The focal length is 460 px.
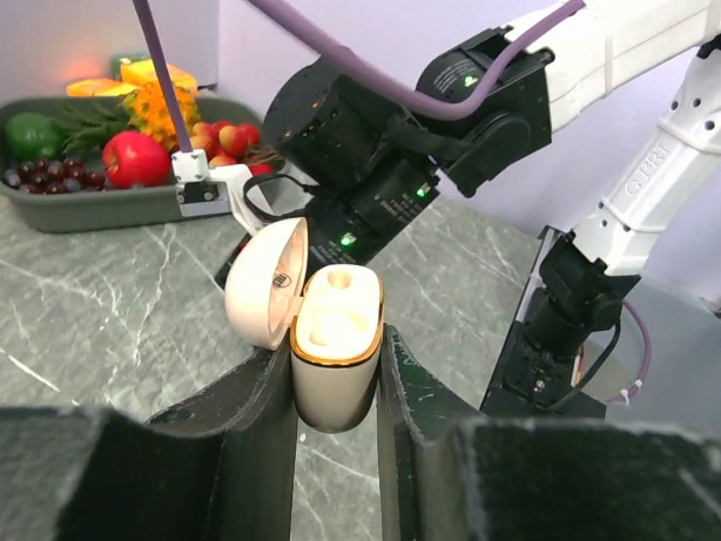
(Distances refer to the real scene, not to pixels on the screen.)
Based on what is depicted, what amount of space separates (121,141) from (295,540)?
0.49 metres

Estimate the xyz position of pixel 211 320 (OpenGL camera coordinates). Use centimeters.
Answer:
(-15.7, -5.4, -48.6)

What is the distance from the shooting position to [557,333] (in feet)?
1.69

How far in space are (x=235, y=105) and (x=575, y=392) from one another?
64.2 centimetres

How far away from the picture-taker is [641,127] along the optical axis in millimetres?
649

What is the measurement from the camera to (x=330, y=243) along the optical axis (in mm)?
309

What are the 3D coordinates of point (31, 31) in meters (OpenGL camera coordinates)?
(-0.462, 0.336, -0.644)

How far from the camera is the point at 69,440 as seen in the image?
0.03 m

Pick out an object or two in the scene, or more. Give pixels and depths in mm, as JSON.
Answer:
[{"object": "beige charging case", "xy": [336, 333], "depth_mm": 114}]

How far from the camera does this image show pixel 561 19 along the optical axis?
0.27 metres

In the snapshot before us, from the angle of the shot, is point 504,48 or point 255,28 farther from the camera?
point 255,28

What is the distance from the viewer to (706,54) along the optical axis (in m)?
0.35

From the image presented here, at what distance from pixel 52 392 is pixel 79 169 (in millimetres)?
278

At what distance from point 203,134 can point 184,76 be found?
0.693ft

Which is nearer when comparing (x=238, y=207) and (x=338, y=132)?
(x=338, y=132)

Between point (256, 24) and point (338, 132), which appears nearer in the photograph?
point (338, 132)

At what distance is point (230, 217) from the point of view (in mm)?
623

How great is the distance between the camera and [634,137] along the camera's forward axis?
2.165ft
